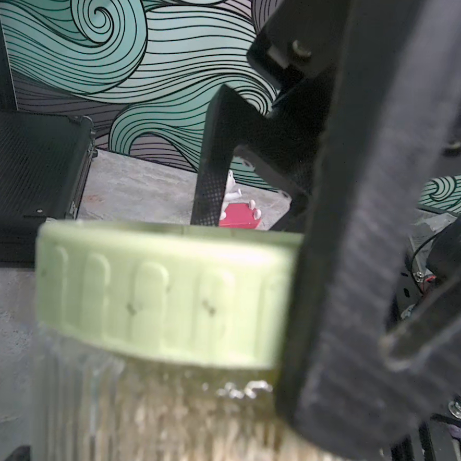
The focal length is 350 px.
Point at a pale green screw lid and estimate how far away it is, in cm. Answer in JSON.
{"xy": [162, 292], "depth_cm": 4.8}
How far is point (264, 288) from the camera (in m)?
0.048
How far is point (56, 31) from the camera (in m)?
0.628
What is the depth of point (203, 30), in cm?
57.7
